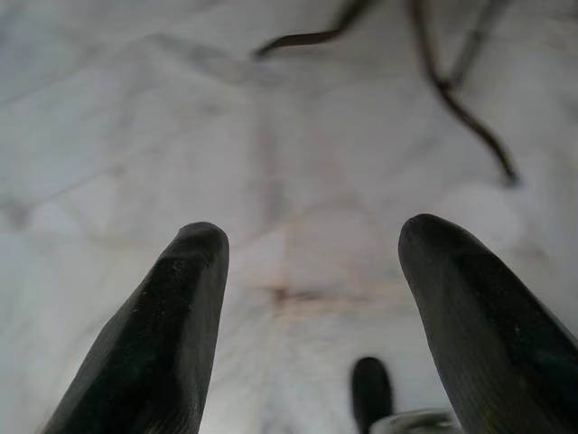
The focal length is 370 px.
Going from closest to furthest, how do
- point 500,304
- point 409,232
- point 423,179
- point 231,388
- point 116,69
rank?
1. point 500,304
2. point 409,232
3. point 231,388
4. point 423,179
5. point 116,69

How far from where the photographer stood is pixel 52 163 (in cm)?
83.6

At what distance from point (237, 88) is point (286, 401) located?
658mm

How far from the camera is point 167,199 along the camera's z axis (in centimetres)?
78.2

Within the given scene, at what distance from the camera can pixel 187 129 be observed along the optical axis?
82.3cm

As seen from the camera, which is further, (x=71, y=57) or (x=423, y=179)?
(x=71, y=57)

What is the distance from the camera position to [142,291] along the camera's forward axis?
65 mm

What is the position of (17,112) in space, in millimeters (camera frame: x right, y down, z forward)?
(-661, -255, 886)

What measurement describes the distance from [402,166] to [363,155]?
8.5cm

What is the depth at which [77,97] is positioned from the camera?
879 mm

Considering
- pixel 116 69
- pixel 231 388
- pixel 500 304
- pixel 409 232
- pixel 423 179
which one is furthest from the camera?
pixel 116 69

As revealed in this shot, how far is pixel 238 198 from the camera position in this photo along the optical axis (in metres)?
0.768

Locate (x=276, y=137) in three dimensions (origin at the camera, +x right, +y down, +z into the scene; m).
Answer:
(-0.031, -0.174, 0.802)

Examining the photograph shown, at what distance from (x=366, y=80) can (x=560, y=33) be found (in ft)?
1.492

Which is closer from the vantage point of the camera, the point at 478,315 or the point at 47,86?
the point at 478,315

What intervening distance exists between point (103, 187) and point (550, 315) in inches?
34.53

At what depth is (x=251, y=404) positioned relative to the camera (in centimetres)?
61.6

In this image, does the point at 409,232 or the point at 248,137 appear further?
the point at 248,137

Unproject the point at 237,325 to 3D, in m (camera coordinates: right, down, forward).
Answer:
(-0.096, 0.192, 0.662)

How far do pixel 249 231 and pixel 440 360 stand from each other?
0.670 meters

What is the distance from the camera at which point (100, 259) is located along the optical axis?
2.518ft

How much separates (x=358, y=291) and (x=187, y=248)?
62.1cm

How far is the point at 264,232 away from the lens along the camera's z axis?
29.03 inches
